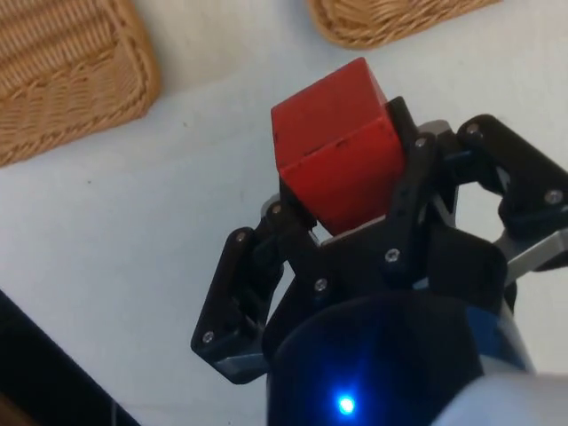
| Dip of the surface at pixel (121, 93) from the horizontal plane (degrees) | 67 |
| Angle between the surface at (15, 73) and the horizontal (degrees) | 4 |
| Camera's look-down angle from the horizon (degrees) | 52 |
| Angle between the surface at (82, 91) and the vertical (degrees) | 21 |
